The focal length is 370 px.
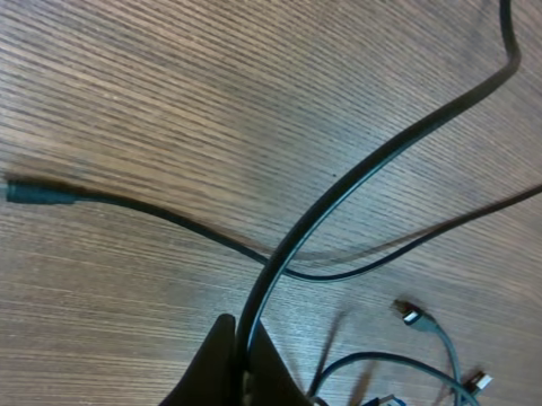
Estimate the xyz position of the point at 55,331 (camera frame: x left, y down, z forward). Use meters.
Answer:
(0.096, 0.057, 0.154)

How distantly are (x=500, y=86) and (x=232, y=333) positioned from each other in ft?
0.63

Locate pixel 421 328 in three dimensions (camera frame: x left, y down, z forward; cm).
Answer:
(-9.8, 8.3, 24.7)

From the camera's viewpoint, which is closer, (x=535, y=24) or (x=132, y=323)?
(x=132, y=323)

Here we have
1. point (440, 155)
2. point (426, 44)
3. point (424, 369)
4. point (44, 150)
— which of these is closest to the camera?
point (44, 150)

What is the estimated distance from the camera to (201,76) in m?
0.14

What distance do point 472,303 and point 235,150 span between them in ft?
0.70

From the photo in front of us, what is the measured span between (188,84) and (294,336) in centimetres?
15.0

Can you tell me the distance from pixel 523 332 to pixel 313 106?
278mm

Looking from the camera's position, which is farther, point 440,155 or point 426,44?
point 440,155

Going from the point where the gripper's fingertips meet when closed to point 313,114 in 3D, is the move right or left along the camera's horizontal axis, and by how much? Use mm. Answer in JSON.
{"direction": "right", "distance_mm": 27}

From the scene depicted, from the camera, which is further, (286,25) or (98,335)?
(98,335)

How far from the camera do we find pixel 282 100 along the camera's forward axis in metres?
0.15

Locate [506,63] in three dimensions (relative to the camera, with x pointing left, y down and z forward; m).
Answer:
(-0.118, -0.070, 0.192)

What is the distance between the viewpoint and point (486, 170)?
217 millimetres

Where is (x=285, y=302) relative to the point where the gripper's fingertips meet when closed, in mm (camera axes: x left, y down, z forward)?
(-16, 20, 104)

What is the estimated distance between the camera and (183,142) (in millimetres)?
144

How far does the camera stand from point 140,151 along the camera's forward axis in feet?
0.46

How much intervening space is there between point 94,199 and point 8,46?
5.8 cm

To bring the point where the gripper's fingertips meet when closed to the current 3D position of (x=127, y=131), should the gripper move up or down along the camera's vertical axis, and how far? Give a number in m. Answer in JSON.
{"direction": "up", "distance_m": 0.061}

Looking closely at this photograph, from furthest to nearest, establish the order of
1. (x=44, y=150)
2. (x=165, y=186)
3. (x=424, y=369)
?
1. (x=424, y=369)
2. (x=165, y=186)
3. (x=44, y=150)

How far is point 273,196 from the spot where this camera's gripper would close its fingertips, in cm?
8.4

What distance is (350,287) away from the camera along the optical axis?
0.21 m

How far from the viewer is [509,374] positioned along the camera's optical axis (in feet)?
1.08

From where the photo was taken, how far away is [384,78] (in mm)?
168

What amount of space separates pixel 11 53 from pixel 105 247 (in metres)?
0.08

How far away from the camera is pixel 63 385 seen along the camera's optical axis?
167 millimetres
